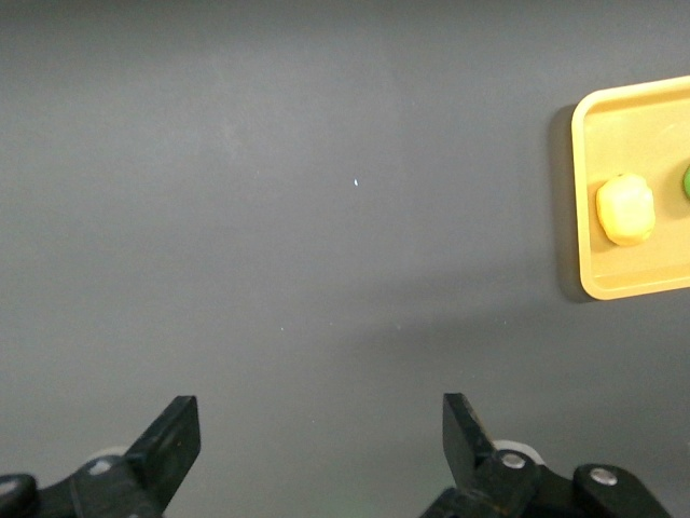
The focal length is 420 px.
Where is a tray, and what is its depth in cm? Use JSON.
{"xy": [629, 128], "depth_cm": 53.5}
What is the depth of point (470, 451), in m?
0.12
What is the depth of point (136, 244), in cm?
54.8
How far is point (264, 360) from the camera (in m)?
0.58
